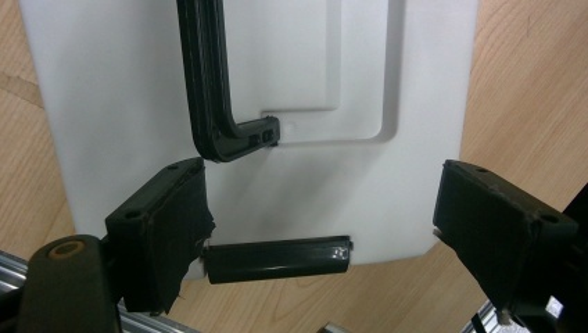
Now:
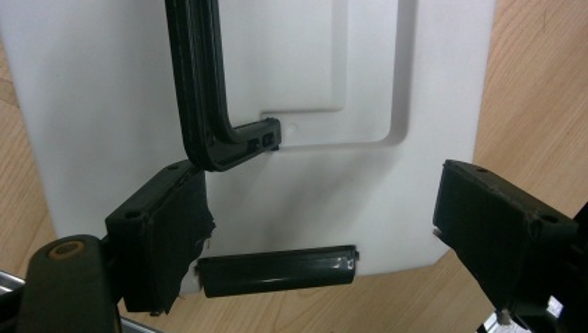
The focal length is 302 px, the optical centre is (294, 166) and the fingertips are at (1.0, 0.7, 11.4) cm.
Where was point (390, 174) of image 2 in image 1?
[382, 169]
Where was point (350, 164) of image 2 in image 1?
[344, 159]
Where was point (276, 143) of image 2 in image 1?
[275, 140]
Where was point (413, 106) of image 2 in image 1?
[403, 105]
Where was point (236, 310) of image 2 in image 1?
[238, 298]
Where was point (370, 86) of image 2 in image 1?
[363, 87]
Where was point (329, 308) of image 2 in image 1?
[326, 298]
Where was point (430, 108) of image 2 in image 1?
[419, 108]
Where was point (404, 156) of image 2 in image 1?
[395, 152]
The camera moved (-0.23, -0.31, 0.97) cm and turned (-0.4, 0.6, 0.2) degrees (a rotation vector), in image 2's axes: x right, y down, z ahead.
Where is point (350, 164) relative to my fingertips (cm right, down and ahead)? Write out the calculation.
Same point in image 1: (344, 159)
Lens distortion: small
Corrected for the turn = (344, 159) rotated by (0.4, -0.6, -0.2) degrees = (341, 157)
Disparity in x = 341 - 350 = -9 px, too small to triangulate
Depth by eye: about 12.5 cm
Right of the camera = (x - centre x) * depth / focal length = (350 - 294) * 12.5 / 302 = 2.3 cm
Down from the camera = (y - centre y) * depth / focal length = (164 - 166) * 12.5 / 302 = -0.1 cm
From the fingertips = (right, down, depth) - fingertips = (2.3, -0.1, 12.5) - (1.0, 0.7, 11.4) = (1.3, -0.8, 1.1) cm
Between the fingers? maybe
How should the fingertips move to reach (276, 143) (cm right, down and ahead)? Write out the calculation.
Same point in image 1: (275, 140)
Lens distortion: small
Corrected for the turn = (275, 140) rotated by (0.4, -0.6, -0.2) degrees = (272, 138)
Disparity in y = 138 - 143 = -5 px, too small to triangulate
Depth by eye: about 11.4 cm
Right of the camera = (x - centre x) * depth / focal length = (276 - 294) * 11.4 / 302 = -0.7 cm
Down from the camera = (y - centre y) * depth / focal length = (143 - 166) * 11.4 / 302 = -0.9 cm
From the fingertips = (right, down, depth) - fingertips = (-0.7, -0.9, 11.4) - (1.0, 0.7, 11.4) = (-1.7, -1.6, 0.0) cm
Between the fingers? maybe
